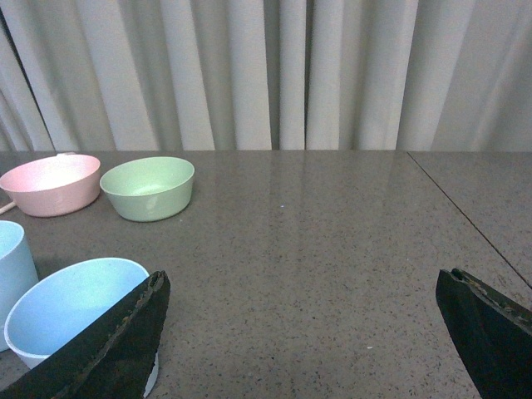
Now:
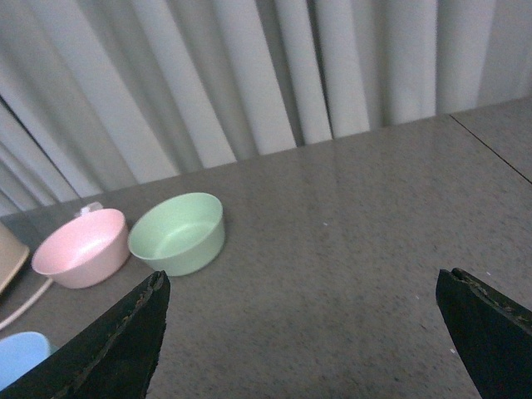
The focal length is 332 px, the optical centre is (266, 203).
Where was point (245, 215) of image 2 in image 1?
[212, 189]
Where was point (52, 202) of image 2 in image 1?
[25, 149]
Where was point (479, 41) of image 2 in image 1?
[438, 93]
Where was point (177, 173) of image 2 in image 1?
[157, 148]
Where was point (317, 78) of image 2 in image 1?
[302, 91]
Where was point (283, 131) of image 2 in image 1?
[262, 131]
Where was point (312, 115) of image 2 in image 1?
[291, 123]
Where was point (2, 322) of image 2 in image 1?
out of view
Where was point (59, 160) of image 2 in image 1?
[46, 108]
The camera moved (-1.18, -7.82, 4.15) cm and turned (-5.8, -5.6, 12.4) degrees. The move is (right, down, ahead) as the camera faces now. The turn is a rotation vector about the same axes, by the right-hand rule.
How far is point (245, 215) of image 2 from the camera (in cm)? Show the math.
Same point in image 1: (212, 189)
Lens distortion: small
With the camera's turn undone = (212, 189) rotated by (5.8, 5.6, -12.4) degrees = (239, 164)
Disparity in y = 164 - 215 = -51 px
Pixels from centre = 164 - 203 = -39 px
Depth = (focal length · move down - pixels from centre · move ahead) / disparity = (332 · (-7.82) - (-39) · 4.15) / (-51) = (-2596.24 - (-161.85)) / (-51) = -2434.39 / (-51) = 47.7 cm
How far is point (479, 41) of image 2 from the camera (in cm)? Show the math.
Same point in image 1: (438, 93)
Lens distortion: small
With the camera's turn undone = (438, 93) rotated by (5.8, 5.6, -12.4) degrees = (456, 5)
Disparity in y = 5 - 41 = -36 px
Pixels from centre = 5 - 203 = -198 px
Depth = (focal length · move down - pixels from centre · move ahead) / disparity = (332 · (-7.82) - (-198) · 4.15) / (-36) = (-2596.24 - (-821.7)) / (-36) = -1774.54 / (-36) = 49.3 cm
